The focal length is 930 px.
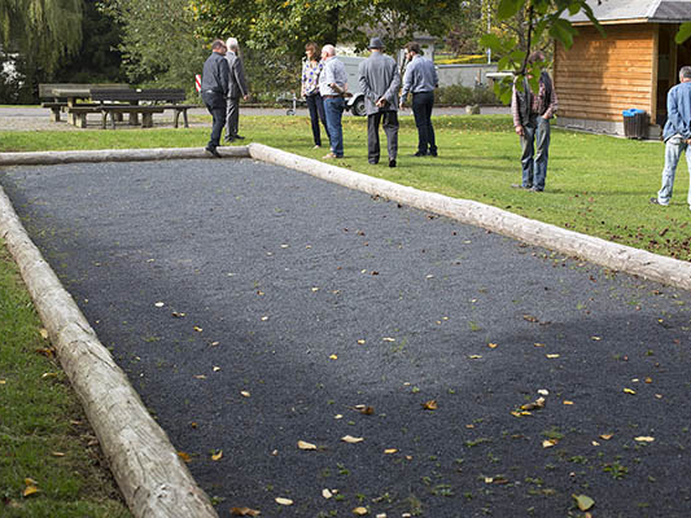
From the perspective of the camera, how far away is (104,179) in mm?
14725

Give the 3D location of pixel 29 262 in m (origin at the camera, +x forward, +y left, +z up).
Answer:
(7.93, 2.69, -0.03)

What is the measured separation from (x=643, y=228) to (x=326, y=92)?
7046 mm

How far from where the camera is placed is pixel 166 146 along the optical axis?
18.8 m

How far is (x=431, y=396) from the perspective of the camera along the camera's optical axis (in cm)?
543

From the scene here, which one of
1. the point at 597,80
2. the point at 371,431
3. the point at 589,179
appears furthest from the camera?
the point at 597,80

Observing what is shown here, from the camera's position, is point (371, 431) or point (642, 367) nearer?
point (371, 431)

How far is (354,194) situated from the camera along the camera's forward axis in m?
13.0

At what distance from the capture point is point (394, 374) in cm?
580

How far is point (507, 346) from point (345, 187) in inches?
301

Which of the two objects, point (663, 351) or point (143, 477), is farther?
point (663, 351)

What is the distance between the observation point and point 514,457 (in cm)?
460

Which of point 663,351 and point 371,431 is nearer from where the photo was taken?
point 371,431

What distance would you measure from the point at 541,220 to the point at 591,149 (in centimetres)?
1024

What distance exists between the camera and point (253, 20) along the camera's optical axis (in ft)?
82.2

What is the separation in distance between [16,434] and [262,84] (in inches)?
1421

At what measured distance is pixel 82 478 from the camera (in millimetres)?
4287

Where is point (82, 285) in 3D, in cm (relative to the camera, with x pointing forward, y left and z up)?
(798, 225, -23)

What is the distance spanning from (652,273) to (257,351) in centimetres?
374

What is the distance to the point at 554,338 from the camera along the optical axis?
6509mm

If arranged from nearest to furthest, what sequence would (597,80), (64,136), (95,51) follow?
(64,136), (597,80), (95,51)

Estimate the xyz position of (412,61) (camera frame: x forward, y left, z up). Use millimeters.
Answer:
(17225, -1246, 3655)

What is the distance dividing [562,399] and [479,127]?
20.6 m
